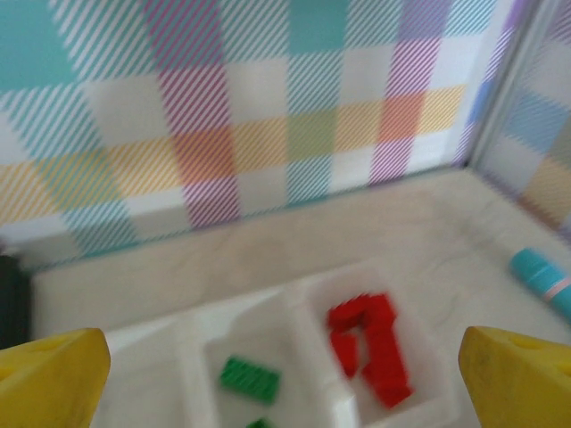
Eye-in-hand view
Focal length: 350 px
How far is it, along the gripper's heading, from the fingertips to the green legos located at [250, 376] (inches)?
7.8 in

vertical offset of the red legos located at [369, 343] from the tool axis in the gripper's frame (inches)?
down: 9.0 in

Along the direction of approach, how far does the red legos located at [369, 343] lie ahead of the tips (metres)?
0.220 m

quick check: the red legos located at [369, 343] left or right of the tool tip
right

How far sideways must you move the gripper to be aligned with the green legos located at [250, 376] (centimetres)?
left: 3.3 cm

